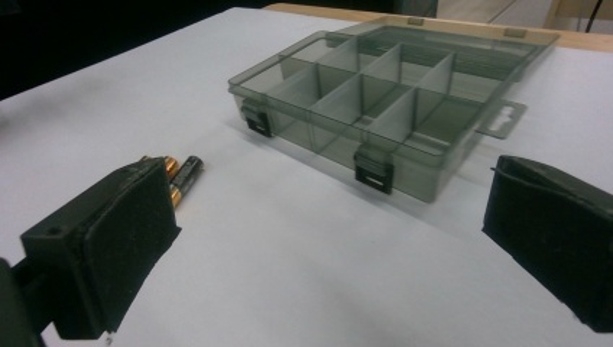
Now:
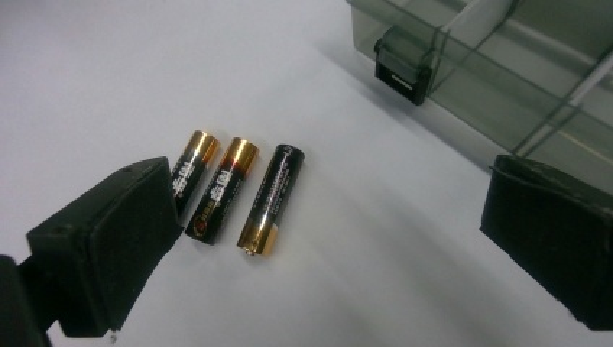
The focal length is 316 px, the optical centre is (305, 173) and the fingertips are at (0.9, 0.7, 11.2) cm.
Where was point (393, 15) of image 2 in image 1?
[248, 93]
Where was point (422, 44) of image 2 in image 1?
[258, 102]
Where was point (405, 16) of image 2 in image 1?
[252, 93]
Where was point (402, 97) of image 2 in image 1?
[262, 136]
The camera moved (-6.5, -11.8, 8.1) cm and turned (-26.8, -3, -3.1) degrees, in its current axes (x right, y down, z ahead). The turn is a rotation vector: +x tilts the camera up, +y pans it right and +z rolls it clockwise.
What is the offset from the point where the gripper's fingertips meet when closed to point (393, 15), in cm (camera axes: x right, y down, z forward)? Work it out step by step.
In image 1: (248, 93)
Lens distortion: small
With the camera's turn undone = (248, 93) rotated by (26.8, 3, 3.1) degrees = (262, -104)
Disparity in x = 262 - 393 = -131 px
Pixels from centre = 262 - 305 = -43 px
Depth = (focal length * move right - pixels from centre * move ahead) / disparity = (316 * (-6.5) - (-43) * 8.1) / (-131) = (-2054 - (-348.3)) / (-131) = -1705.7 / (-131) = 13.0 cm
Right of the camera = (x - centre x) * depth / focal length = (393 - 305) * 13.0 / 316 = 3.6 cm
Down from the camera = (y - centre y) * depth / focal length = (15 - 173) * 13.0 / 316 = -6.5 cm
Offset = (right, down, depth) - fingertips = (3.6, -6.5, 13.0) - (0.9, 0.7, 11.2) = (2.7, -7.2, 1.8) cm
Between the fingers? no
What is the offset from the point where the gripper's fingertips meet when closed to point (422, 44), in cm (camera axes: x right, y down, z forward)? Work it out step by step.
In image 1: (258, 102)
Lens distortion: small
With the camera's turn undone = (258, 102) rotated by (26.8, 3, 3.1) degrees = (275, -89)
Disparity in x = 275 - 422 = -147 px
Pixels from centre = 275 - 305 = -30 px
Depth = (focal length * move right - pixels from centre * move ahead) / disparity = (316 * (-6.5) - (-30) * 8.1) / (-147) = (-2054 - (-243)) / (-147) = -1811 / (-147) = 12.3 cm
Right of the camera = (x - centre x) * depth / focal length = (422 - 305) * 12.3 / 316 = 4.6 cm
Down from the camera = (y - centre y) * depth / focal length = (44 - 173) * 12.3 / 316 = -5.0 cm
Offset = (right, down, depth) - fingertips = (4.6, -5.0, 12.3) - (0.9, 0.7, 11.2) = (3.7, -5.7, 1.1) cm
Between the fingers? no
